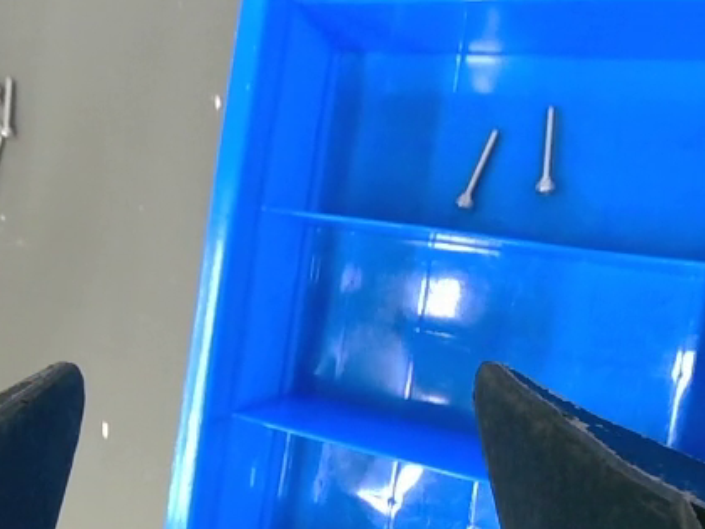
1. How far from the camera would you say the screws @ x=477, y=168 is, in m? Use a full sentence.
Relative to the camera, the screws @ x=477, y=168 sits at a depth of 0.285 m.
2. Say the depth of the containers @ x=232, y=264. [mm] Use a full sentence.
Measured from the camera, the containers @ x=232, y=264 is 239 mm away.
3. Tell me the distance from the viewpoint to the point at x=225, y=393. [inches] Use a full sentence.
The distance from the camera to the point at x=225, y=393 is 9.8 in.
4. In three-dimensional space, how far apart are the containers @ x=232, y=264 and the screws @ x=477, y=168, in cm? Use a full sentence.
The segment joining the containers @ x=232, y=264 and the screws @ x=477, y=168 has a length of 11.4 cm.
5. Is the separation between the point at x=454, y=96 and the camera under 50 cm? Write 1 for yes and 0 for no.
1
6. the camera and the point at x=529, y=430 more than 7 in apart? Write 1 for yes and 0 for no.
0
